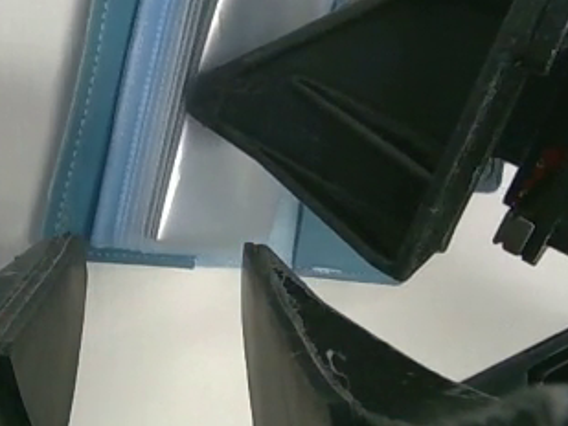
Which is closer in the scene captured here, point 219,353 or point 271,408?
point 271,408

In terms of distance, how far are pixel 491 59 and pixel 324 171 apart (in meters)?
0.054

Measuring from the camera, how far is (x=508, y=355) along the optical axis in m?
0.414

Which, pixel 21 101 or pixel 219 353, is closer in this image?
pixel 21 101

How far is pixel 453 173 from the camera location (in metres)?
0.149

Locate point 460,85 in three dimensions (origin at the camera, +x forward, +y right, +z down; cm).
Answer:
(15.5, 3.6, -2.7)

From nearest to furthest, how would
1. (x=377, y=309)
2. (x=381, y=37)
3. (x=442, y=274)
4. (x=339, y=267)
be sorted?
(x=381, y=37) → (x=339, y=267) → (x=377, y=309) → (x=442, y=274)

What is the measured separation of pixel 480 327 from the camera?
1.268 ft

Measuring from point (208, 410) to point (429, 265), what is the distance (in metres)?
0.132

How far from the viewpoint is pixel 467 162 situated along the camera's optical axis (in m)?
0.151

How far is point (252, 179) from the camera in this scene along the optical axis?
0.239 meters

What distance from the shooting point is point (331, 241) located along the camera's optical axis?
27.4 cm

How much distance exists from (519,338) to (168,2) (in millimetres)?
301

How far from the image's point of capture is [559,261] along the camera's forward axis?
0.434 metres

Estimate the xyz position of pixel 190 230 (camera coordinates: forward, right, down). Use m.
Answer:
(0.225, -0.030, 0.005)

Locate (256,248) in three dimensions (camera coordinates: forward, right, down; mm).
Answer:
(141, -6, 7)

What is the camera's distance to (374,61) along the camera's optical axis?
0.546 ft

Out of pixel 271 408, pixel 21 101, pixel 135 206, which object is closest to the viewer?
pixel 271 408

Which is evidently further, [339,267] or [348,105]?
[339,267]

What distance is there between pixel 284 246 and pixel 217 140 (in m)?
0.054

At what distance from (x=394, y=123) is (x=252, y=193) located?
0.274ft

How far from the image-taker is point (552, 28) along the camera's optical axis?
0.132m
